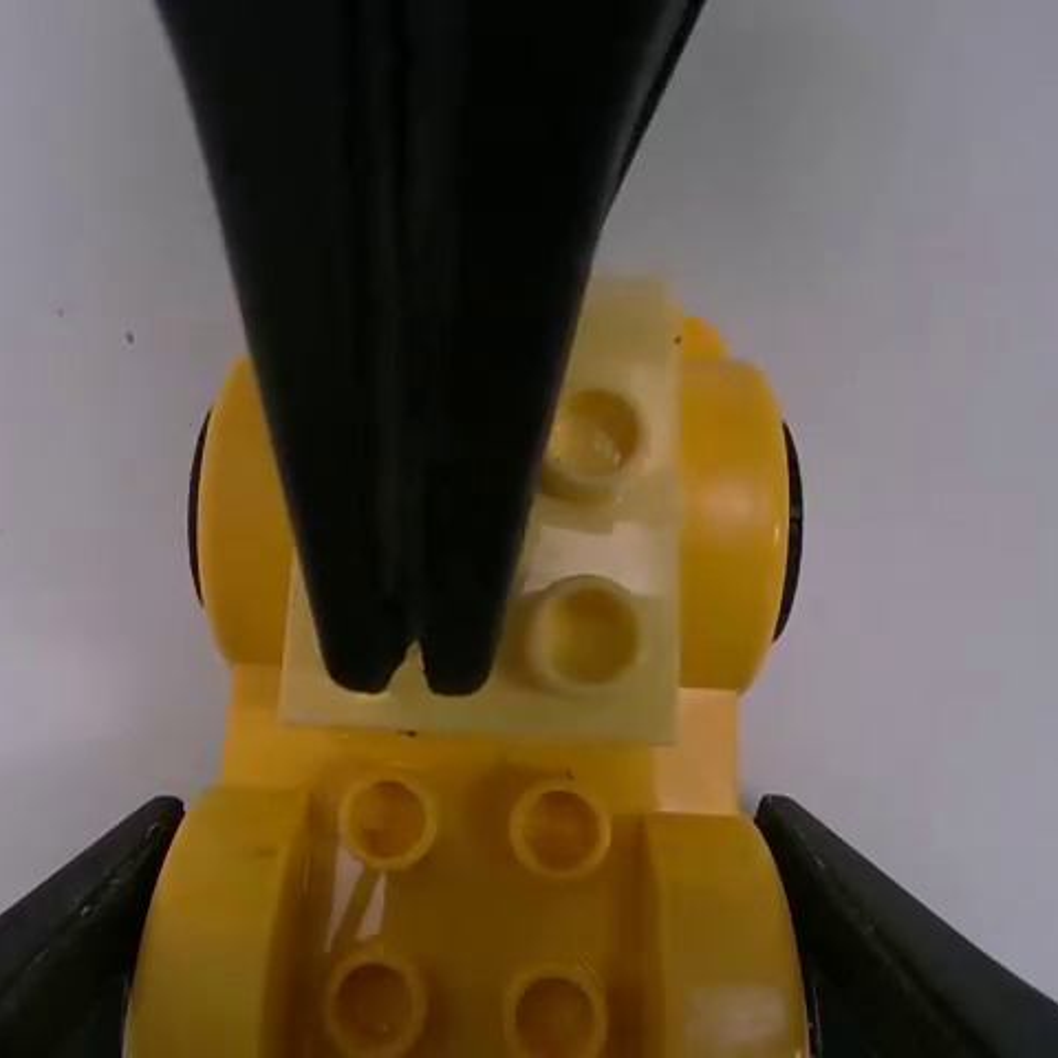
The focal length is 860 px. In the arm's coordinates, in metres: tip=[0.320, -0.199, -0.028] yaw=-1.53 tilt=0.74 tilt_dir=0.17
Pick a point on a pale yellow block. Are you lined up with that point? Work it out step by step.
Pale yellow block: at (611, 530)
Spot straight below the gripper: (459, 849)
Offset right in the image ≈ 0.016 m
Offset up in the image ≈ 0.027 m
Image right, in the arm's axes = (cos(yaw), sin(yaw)) = (cos(-1.53), sin(-1.53)) = (0.041, -0.999)
Image up, in the arm's axes = (-sin(yaw), cos(yaw)) = (0.999, 0.041)
Move = offset right × image right + offset up × image up = 0.016 × (0.041, -0.999) + 0.027 × (0.999, 0.041) = (0.028, -0.015) m
Goal = tip + move = (0.320, -0.199) + (0.028, -0.015) = (0.348, -0.214) m
Length of the move = √(0.028² + (-0.015)²) = 0.032 m
Lined up (within 0.02 m)? 0.032 ≥ 0.02, so no
